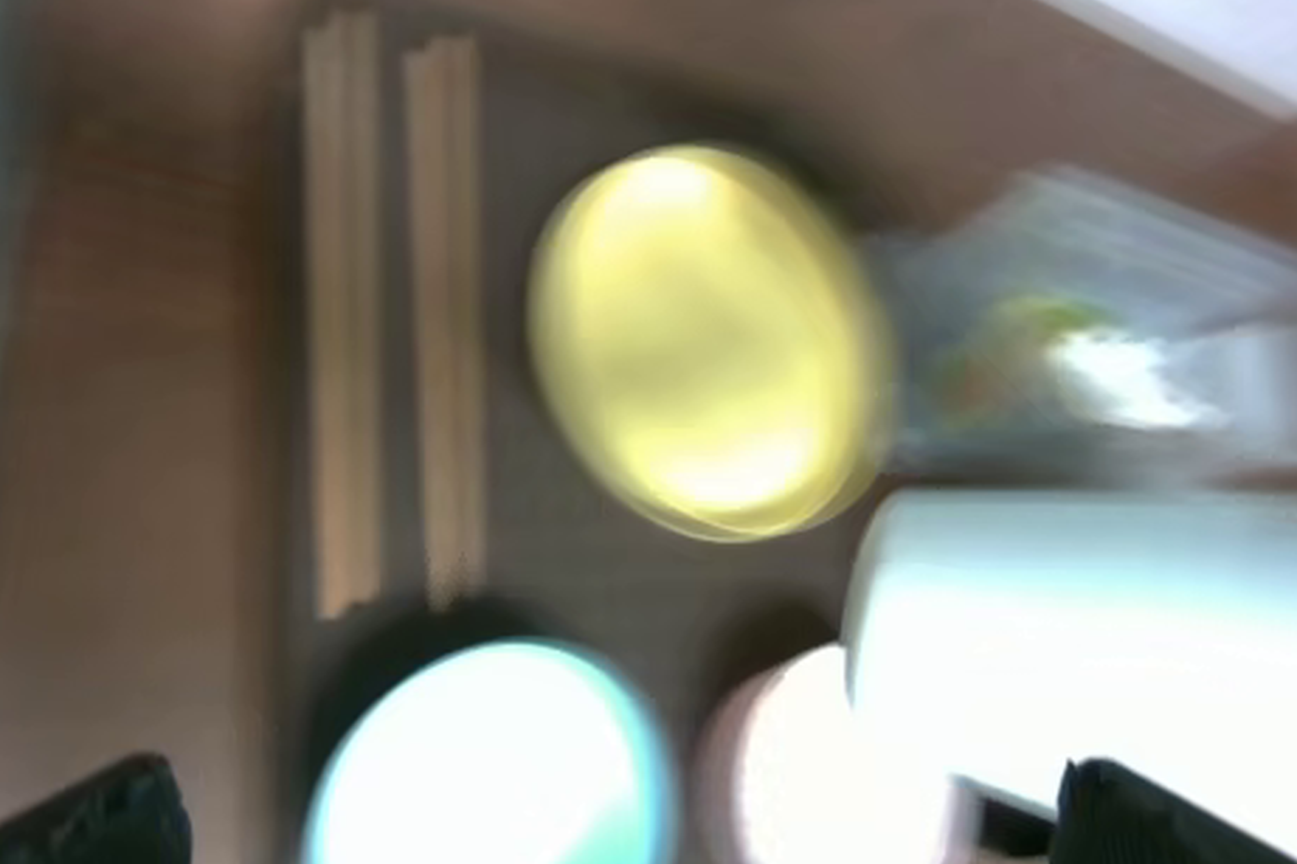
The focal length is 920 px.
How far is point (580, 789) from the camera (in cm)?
35.4
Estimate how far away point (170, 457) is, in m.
0.317
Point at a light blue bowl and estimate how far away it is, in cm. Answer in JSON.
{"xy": [488, 820], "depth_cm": 34.2}
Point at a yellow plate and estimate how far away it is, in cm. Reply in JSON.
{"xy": [707, 339], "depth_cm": 44.1}
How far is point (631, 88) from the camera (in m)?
0.447
